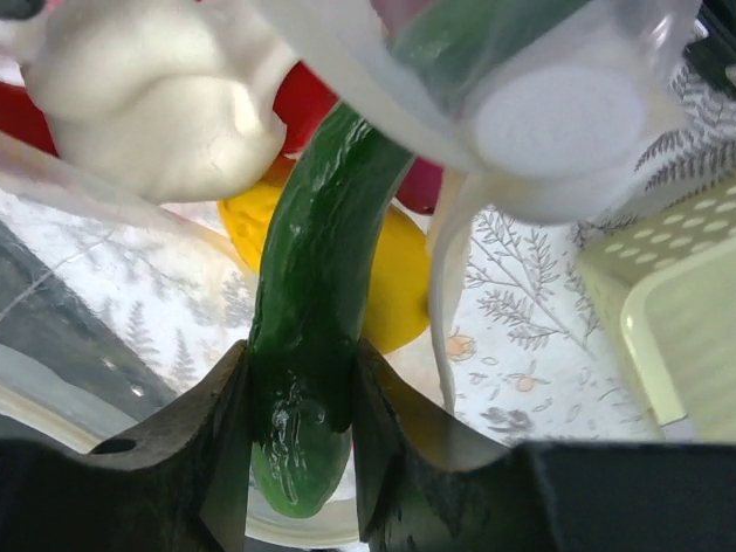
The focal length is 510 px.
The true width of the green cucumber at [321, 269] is 2.5 cm.
